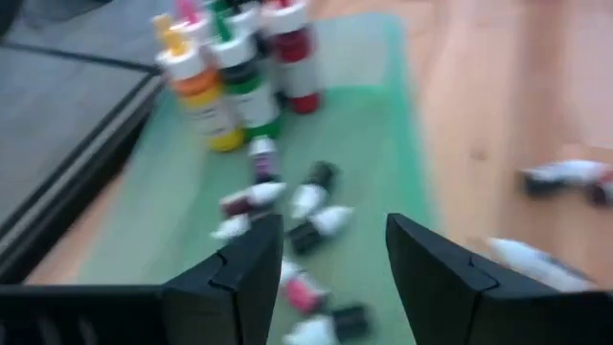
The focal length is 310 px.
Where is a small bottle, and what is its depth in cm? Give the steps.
Position in the image: (194, 80)
Endpoints: (177, 93), (215, 72)
Apparent size = sqrt((215 - 177)**2 + (93 - 72)**2) = 43 px
Real size ~ 3.3 cm
Depth = focal length * real size / apparent size = 310 * 3.3 / 43 = 23.8 cm
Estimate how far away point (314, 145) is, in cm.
27.2
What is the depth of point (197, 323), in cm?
4.3
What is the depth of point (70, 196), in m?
0.261
